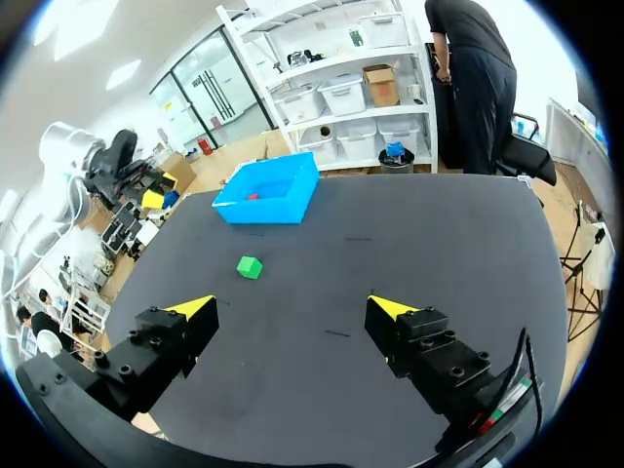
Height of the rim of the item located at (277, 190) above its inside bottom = 7.1 centimetres
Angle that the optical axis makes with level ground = 45 deg
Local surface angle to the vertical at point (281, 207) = 2 deg
